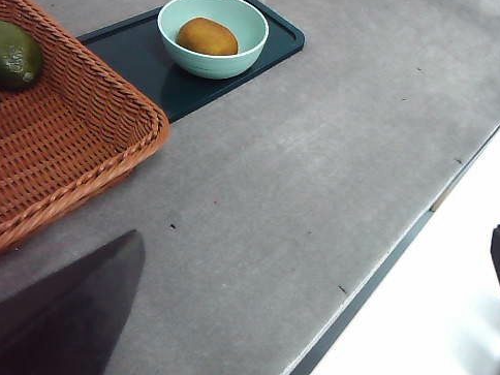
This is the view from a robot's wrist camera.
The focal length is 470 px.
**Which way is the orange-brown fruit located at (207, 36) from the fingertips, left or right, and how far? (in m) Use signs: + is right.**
-0.128

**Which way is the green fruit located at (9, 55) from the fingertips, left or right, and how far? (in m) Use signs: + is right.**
-0.286

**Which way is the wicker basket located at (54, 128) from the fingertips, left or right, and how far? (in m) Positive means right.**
-0.252

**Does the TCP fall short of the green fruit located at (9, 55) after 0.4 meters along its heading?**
No

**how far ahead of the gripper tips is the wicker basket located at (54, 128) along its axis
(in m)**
0.311

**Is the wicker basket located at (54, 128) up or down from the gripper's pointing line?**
down

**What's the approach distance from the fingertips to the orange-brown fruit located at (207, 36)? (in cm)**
42.5

